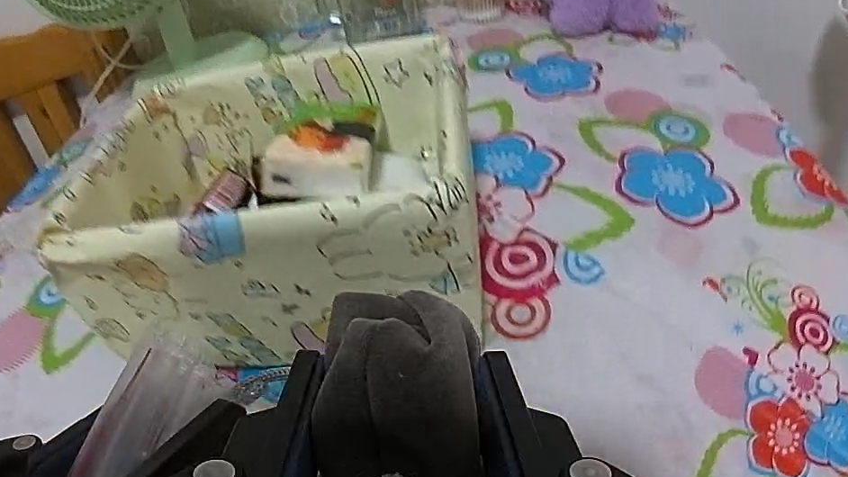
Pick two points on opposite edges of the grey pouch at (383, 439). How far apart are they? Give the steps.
Physical span: about 2.9 cm
Edge pixels: (312, 442), (482, 435)
Apparent span = sqrt((482 - 312)^2 + (442 - 435)^2) = 170 px
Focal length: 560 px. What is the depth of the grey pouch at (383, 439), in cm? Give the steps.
Distance from the camera = focal length * physical span / apparent span = 560 * 2.9 / 170 = 9.6 cm
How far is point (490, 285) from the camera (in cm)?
28.2
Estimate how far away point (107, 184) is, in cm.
26.8
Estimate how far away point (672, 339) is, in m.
0.233
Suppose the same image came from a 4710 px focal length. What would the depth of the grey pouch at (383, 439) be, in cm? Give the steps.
Distance from the camera = focal length * physical span / apparent span = 4710 * 2.9 / 170 = 80.3 cm
